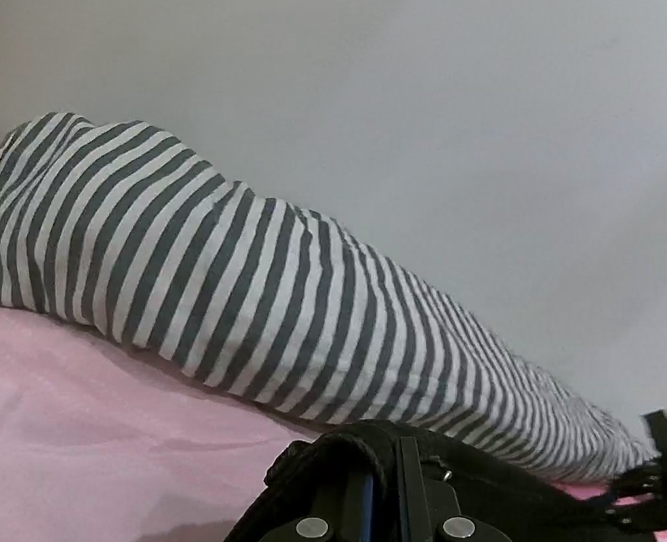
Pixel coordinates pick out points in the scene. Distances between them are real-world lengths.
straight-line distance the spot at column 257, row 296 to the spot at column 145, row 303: 6 centimeters
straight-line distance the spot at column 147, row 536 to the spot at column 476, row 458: 17 centimeters
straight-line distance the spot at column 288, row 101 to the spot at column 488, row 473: 32 centimeters
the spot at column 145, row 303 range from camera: 19 centimeters
